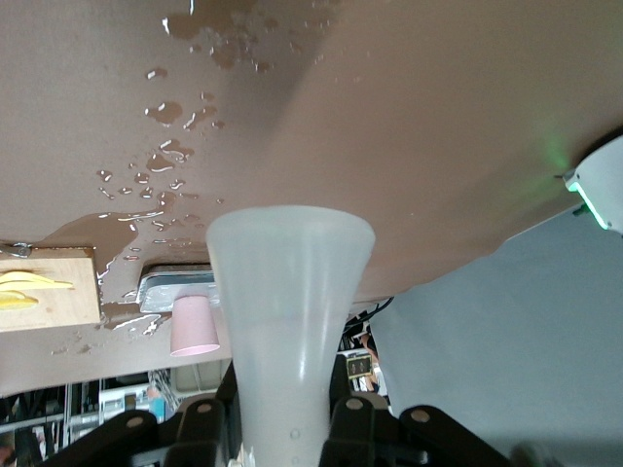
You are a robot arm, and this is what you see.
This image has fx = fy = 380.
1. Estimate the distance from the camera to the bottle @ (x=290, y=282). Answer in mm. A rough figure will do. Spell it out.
One hundred twenty-nine millimetres.
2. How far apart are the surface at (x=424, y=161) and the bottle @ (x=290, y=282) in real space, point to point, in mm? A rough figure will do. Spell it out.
Three hundred sixty-three millimetres.
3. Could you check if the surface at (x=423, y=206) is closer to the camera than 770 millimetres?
Yes.
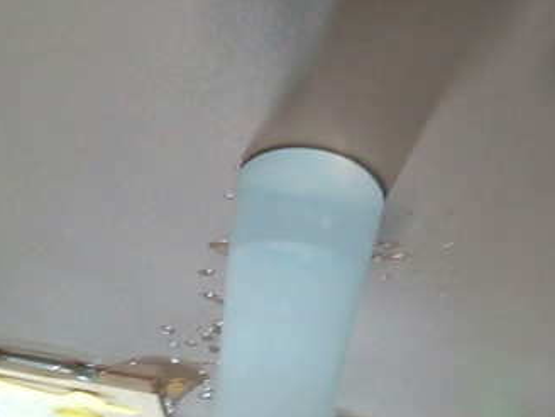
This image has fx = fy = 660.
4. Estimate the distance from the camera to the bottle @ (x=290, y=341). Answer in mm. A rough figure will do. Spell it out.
Two hundred sixty millimetres.
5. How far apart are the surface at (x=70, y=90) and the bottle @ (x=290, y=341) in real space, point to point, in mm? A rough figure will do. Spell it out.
One hundred forty millimetres.
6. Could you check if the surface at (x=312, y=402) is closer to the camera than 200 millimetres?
No.
